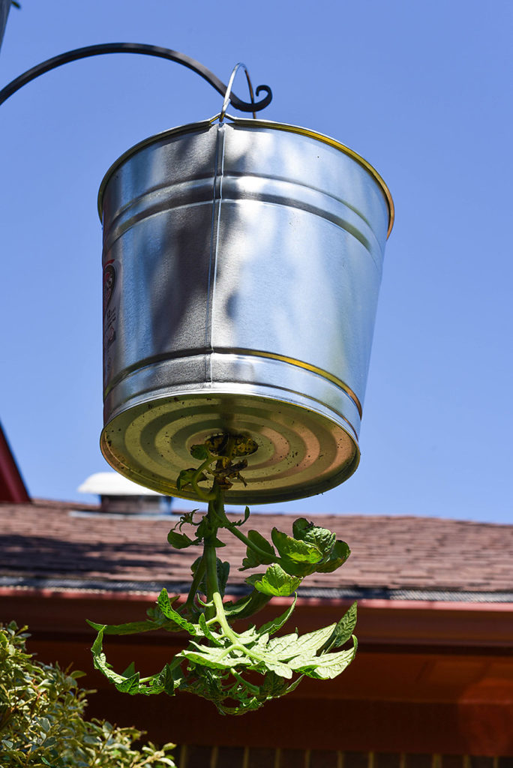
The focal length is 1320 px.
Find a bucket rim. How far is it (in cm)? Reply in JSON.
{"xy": [247, 124], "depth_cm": 128.9}
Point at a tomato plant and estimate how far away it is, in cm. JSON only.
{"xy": [214, 616], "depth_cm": 117.8}
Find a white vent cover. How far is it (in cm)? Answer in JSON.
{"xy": [114, 486], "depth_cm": 482.1}
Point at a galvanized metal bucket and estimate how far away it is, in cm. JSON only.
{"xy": [241, 302], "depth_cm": 122.9}
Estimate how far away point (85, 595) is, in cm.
270.2
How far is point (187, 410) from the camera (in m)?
1.24
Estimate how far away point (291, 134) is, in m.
1.30
